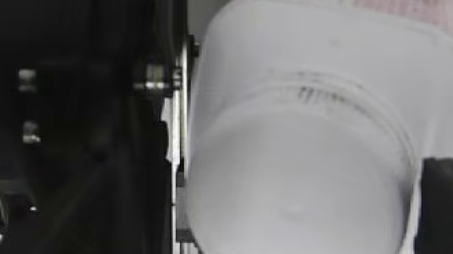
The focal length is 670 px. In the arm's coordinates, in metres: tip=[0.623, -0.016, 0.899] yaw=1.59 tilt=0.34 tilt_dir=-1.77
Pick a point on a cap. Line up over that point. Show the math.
Cap: pixel (294, 206)
Spot straight below the gripper: (269, 211)
Error right in the image: about 0.006 m
Error up in the image: about 0.006 m
Image right, in the arm's axes = (cos(yaw), sin(yaw)) = (cos(1.59), sin(1.59)) = (-0.019, 1.000)
Image up, in the arm's axes = (-sin(yaw), cos(yaw)) = (-1.000, -0.019)
Move = error right * image right + error up * image up = 0.006 * (-0.019, 1.000) + 0.006 * (-1.000, -0.019) = (-0.006, 0.006) m
Target = tip + move = (0.623, -0.016) + (-0.006, 0.006) = (0.617, -0.010) m
Length of the move = sqrt((-0.006)^2 + 0.006^2) = 0.008 m
Already lined up (within 0.02 m)? 0.008 < 0.02, so yes
